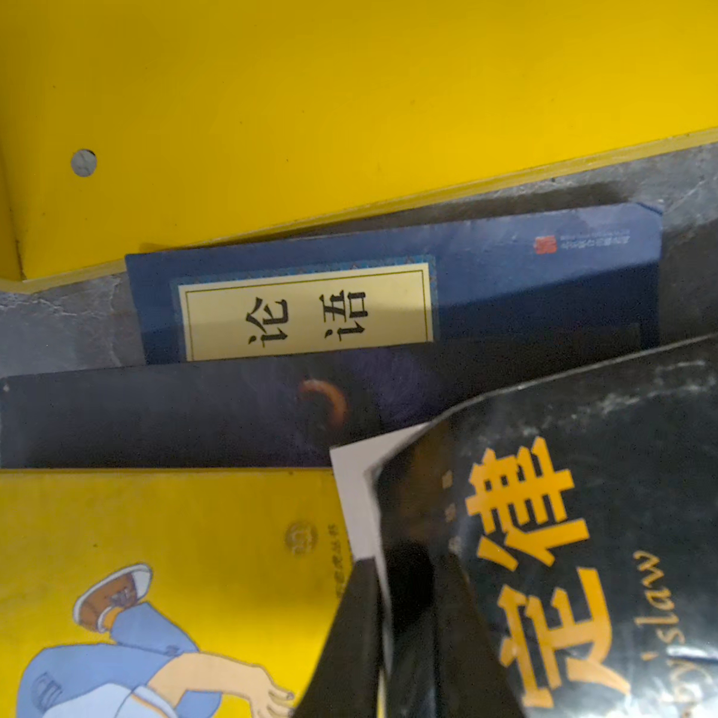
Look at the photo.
> Along the image's horizontal, which way should someone push the yellow book @ 125,594 to move it toward the navy book @ 548,273, left or right?
right
> Would a hand coming straight in from the right edge of the frame pass the yellow book @ 125,594's horizontal position before reaching the navy book @ 548,273's?
no
> Picture a shutter sliding up over the image from the bottom. Which gets covered first: the navy book @ 548,273 or the yellow book @ 125,594?
the yellow book
